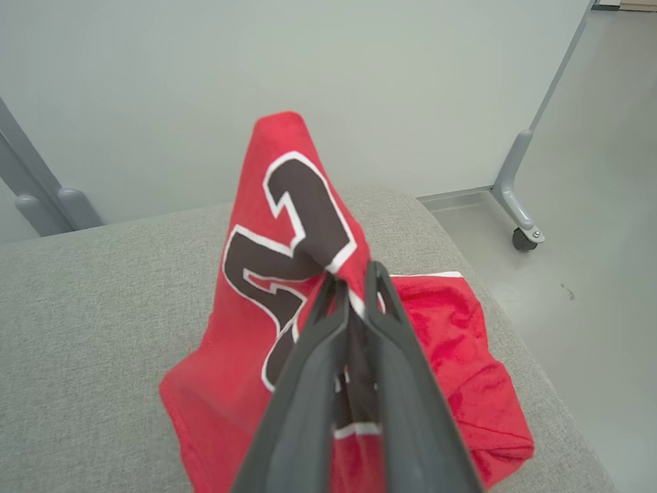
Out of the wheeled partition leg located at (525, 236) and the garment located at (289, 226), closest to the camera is the garment.
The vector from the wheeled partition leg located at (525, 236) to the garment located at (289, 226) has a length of thirty-seven inches.
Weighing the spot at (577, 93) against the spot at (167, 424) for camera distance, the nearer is the spot at (167, 424).
